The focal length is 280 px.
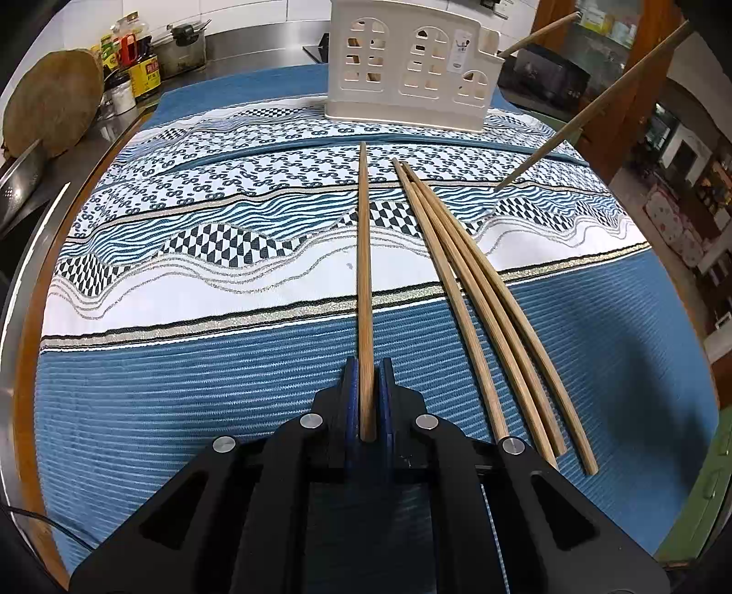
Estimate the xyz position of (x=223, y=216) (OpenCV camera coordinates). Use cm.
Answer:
(-10.1, -5.5, 17.1)

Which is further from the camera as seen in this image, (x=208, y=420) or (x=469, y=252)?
(x=469, y=252)

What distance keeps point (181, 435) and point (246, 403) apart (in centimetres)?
3.9

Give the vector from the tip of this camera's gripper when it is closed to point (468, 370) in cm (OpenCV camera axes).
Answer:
(5.1, 0.3, 0.4)

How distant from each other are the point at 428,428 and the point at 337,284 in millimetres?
96

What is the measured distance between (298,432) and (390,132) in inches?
10.44

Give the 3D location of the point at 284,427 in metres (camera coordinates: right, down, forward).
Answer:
(-0.025, 0.039, 0.074)

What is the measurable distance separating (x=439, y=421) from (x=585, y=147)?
4.639ft

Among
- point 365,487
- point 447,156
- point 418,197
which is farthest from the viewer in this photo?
point 447,156

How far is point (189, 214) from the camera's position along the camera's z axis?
168 millimetres

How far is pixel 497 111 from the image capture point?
376mm

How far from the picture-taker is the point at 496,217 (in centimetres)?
20.1

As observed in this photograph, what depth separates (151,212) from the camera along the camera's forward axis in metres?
0.16

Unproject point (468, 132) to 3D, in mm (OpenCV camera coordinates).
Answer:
(121, -198, 285)

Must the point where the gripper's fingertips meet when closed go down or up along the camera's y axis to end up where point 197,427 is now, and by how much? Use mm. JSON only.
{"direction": "down", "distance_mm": 27}

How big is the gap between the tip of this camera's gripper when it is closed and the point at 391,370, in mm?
21

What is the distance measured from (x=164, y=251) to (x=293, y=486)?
0.17 m

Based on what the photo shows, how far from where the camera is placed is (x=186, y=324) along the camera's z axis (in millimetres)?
129

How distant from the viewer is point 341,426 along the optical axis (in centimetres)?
7.9

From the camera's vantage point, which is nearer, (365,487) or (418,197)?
(365,487)

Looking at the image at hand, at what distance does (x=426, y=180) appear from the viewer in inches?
8.48

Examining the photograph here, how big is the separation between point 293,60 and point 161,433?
34.30 inches

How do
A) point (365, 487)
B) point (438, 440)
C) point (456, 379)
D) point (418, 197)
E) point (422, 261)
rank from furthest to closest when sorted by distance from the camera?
point (418, 197), point (422, 261), point (456, 379), point (365, 487), point (438, 440)

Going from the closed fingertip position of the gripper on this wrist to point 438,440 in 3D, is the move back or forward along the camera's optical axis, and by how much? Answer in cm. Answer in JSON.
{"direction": "back", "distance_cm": 6.0}

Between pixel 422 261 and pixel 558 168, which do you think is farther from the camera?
pixel 558 168

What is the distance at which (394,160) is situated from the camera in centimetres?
22.5

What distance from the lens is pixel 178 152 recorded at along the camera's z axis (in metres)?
0.21
